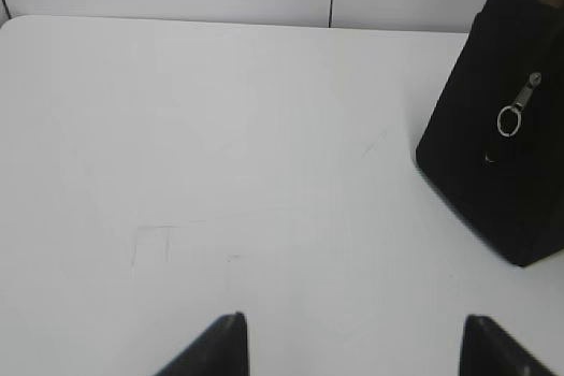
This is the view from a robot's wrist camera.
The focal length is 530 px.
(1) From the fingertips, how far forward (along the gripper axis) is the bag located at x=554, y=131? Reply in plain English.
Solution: About 25.1 cm, forward only.
